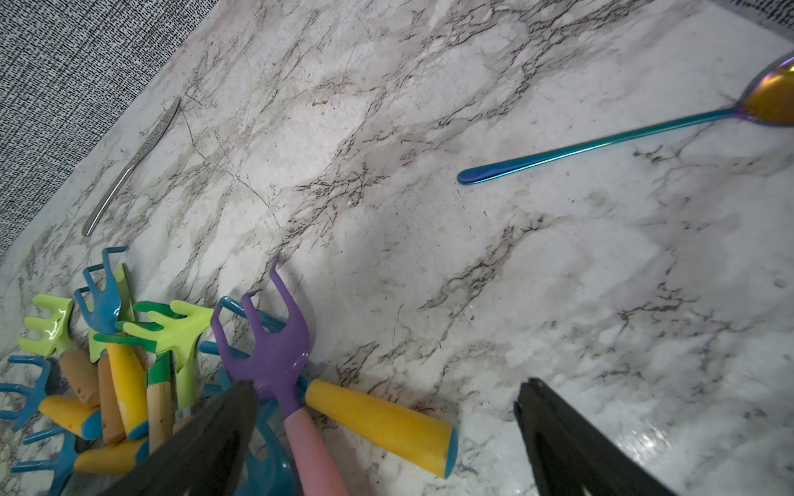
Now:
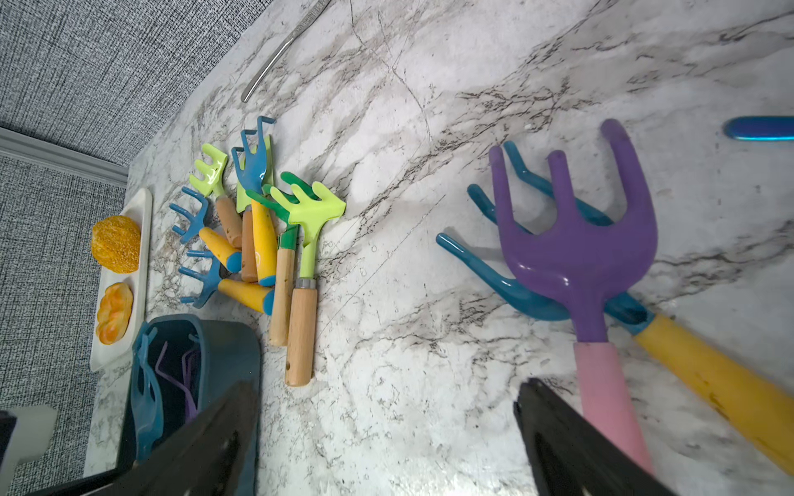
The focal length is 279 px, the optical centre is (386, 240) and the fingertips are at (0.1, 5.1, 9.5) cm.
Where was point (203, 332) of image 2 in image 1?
out of view
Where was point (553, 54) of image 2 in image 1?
[352, 147]
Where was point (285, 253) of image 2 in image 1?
[157, 389]
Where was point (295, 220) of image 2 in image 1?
[164, 347]
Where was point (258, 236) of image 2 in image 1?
[120, 382]
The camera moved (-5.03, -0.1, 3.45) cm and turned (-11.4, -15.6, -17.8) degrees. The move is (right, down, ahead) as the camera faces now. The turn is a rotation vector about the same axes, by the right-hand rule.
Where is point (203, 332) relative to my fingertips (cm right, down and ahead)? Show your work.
Same point in image 1: out of view, so can't triangulate
Depth by eye ≈ 27.0 cm
Right of the camera ≈ -17.7 cm
Down from the camera ≈ 8.4 cm
From the fingertips = (right, down, depth) - fingertips = (-17.7, 8.4, 27.0) - (0.1, 5.1, 9.5) = (-17.8, 3.3, 17.5) cm
Between the fingers? no
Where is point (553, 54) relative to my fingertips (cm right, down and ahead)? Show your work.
Same point in image 1: (352, 147)
Lens distortion: small
Without the rotation = (352, 147) rotated by (11.4, 15.6, 17.8) degrees = (471, 84)
Parallax in x = 471 - 553 = -82 px
Pixels from centre = 471 - 386 = 85 px
Depth = (focal length * move right - pixels from centre * move ahead) / parallax = (279 * (-5.03) - 85 * 3.45) / (-82) = (-1403.37 - 293.25) / (-82) = -1696.62 / (-82) = 20.7 cm
Right of the camera ≈ 12.6 cm
Down from the camera ≈ -13.0 cm
From the fingertips = (right, down, depth) - fingertips = (12.6, -13.0, 20.7) - (0.1, 5.1, 9.5) = (12.5, -18.1, 11.2) cm
Between the fingers? no
